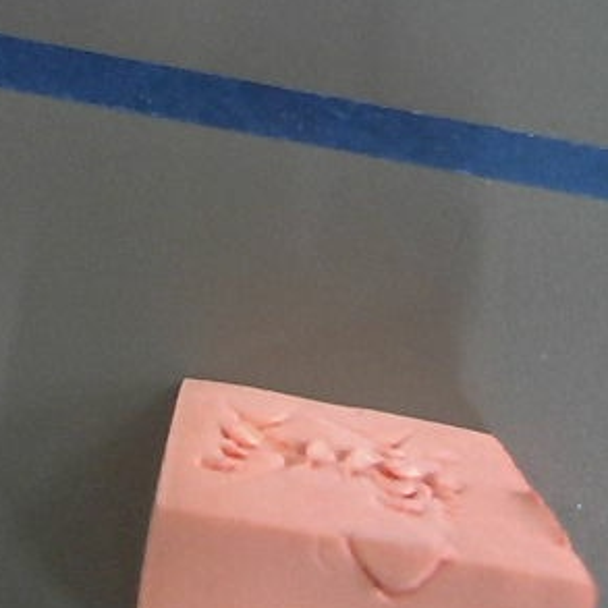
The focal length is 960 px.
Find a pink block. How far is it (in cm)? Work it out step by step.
Location: (328, 536)
Edge pixels: (152, 522), (593, 587)
Apparent size = √((593 − 152)² + (587 − 522)²) = 446 px
Real size ≈ 6.1 cm
Distance from the camera = focal length × real size ÷ apparent size = 960 × 6.1 ÷ 446 = 13.1 cm
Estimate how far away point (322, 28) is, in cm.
18.0
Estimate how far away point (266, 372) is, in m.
0.186
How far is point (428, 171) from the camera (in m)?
0.183
